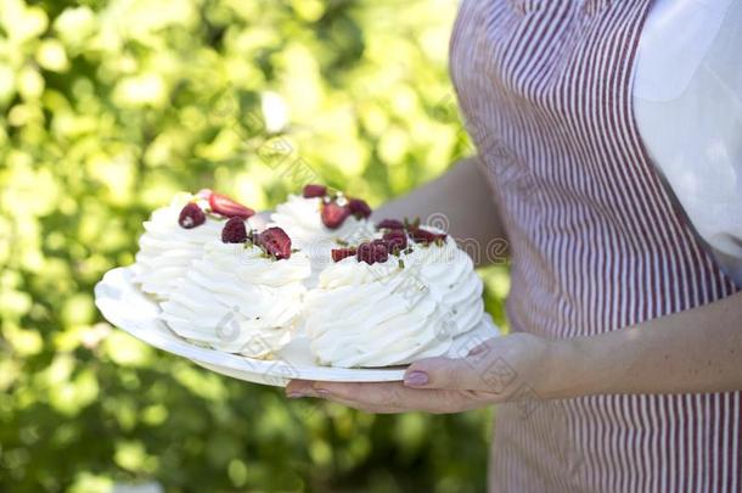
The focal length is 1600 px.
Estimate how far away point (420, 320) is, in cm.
106.0
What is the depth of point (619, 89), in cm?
101.3
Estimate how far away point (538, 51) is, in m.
1.082
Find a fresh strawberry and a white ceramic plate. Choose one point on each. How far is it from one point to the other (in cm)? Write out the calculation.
Fresh strawberry: pixel (229, 207), depth ≈ 115.4 cm
White ceramic plate: pixel (234, 365), depth ≈ 101.4 cm
Offset across the image ≈ 10.5 cm
Depth offset = 115.4 - 101.4 = 14.0 cm
Distance = √(offset across the image² + depth offset²) = √(10.5² + 14.0²) = 17.5 cm
